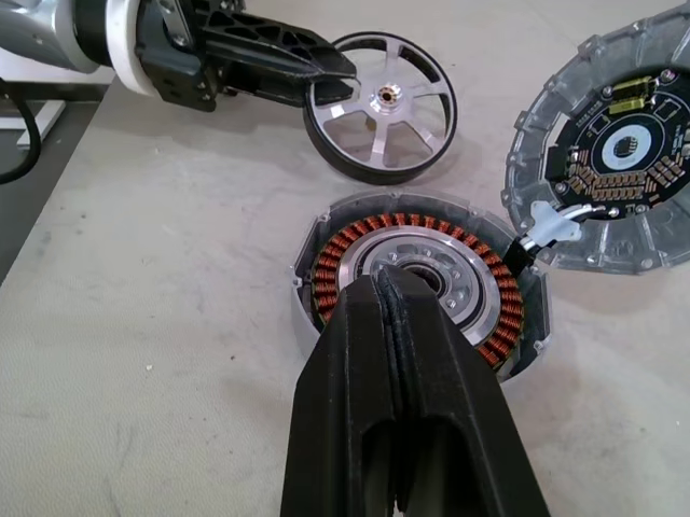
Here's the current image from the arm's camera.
3D dist pixel column 220, row 372 to pixel column 435, row 228:
3.9 inches
measured distance pixel column 444, row 83 to pixel column 68, row 166:
8.1 inches
pixel column 209, row 144 z distance from camera:
9.2 inches
pixel column 220, row 372 distance to camera:
5.8 inches
